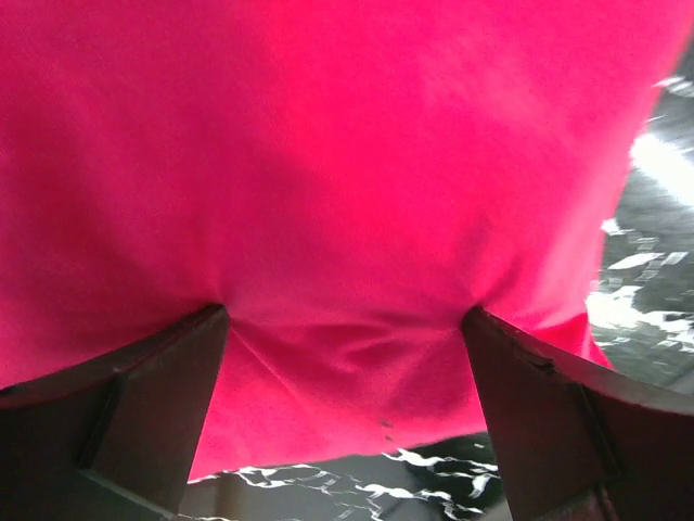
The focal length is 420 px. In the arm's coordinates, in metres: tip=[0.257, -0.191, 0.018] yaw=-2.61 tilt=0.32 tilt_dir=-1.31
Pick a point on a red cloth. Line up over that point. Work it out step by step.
Red cloth: at (352, 173)
Where the gripper would land: (343, 319)
Offset right in the image ≈ 0.001 m
Offset up in the image ≈ 0.057 m
Image right, in the arm's axes = (cos(yaw), sin(yaw)) = (cos(-2.61), sin(-2.61)) = (-0.862, -0.507)
Image up, in the arm's axes = (-sin(yaw), cos(yaw)) = (0.507, -0.862)
Move = offset right · image right + offset up · image up = 0.001 · (-0.862, -0.507) + 0.057 · (0.507, -0.862) = (0.028, -0.050) m
Target = tip + move = (0.257, -0.191) + (0.028, -0.050) = (0.285, -0.241) m
Distance to move = √(0.028² + (-0.050)²) = 0.057 m
Already lined up (within 0.02 m)? 0.057 ≥ 0.02, so no
